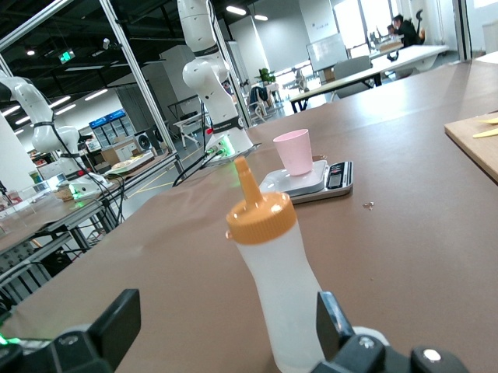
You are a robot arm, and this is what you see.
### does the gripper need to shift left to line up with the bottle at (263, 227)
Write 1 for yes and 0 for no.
0

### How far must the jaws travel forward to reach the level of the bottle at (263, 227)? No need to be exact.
Close to 5 cm.

